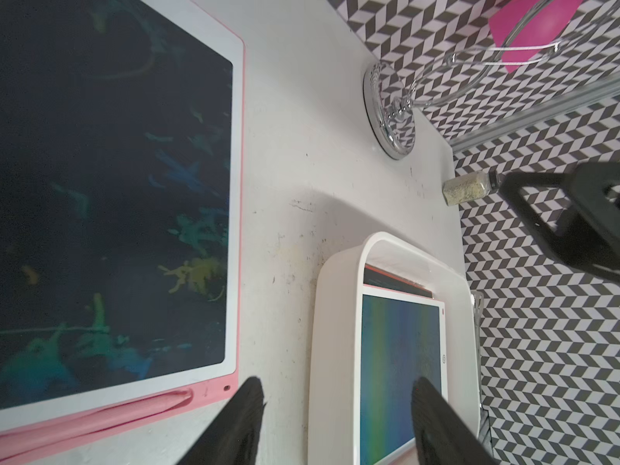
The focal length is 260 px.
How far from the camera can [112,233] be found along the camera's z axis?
15.2 centimetres

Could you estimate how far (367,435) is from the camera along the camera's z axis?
276mm

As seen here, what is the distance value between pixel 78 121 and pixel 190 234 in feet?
0.264

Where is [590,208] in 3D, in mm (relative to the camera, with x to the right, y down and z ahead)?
(146, -12, 131)

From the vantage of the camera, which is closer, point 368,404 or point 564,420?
point 368,404

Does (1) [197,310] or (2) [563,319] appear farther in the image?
(2) [563,319]

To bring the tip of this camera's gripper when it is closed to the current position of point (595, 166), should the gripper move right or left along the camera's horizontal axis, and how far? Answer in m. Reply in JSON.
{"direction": "right", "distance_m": 0.143}

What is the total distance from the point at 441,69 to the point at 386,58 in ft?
0.388

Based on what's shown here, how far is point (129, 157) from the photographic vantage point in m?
0.164

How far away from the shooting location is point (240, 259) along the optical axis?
21.5 centimetres

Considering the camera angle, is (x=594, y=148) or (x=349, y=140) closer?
(x=349, y=140)

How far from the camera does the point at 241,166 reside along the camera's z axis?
0.751ft

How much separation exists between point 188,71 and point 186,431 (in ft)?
0.785

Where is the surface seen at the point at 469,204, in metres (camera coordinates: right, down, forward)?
(0.481, -0.077, 0.770)

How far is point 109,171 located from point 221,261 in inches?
3.35

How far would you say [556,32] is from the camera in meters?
0.384

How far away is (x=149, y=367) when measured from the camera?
15.7cm

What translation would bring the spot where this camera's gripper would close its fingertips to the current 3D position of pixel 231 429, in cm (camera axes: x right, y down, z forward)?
(-2.3, -0.8, -2.8)

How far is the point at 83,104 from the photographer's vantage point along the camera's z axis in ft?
0.496

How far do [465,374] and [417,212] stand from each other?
300 millimetres

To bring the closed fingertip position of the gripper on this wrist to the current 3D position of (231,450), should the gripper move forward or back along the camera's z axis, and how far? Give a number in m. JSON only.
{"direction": "back", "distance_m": 0.031}

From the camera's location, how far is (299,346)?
0.255 metres

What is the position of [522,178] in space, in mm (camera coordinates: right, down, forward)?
(162, -39, 194)

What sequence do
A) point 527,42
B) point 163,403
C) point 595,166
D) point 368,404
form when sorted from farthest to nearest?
point 527,42, point 368,404, point 163,403, point 595,166

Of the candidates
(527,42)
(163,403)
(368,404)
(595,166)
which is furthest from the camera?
(527,42)

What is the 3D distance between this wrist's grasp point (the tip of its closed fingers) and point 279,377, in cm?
15.9
